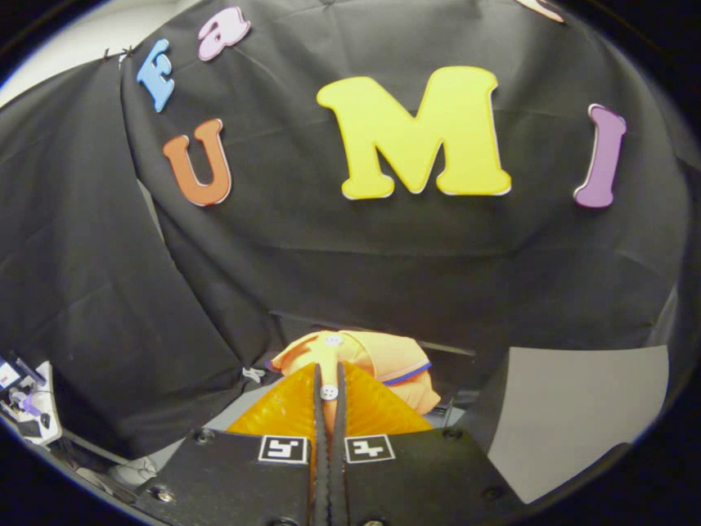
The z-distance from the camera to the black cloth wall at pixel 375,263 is 69.5 centimeters.
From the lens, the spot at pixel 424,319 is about 74.3 centimeters away.
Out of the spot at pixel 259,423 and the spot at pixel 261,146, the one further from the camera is the spot at pixel 261,146.
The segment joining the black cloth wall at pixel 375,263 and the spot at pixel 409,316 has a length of 21.9 centimeters.
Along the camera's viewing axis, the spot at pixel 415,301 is 71.7 centimeters out.
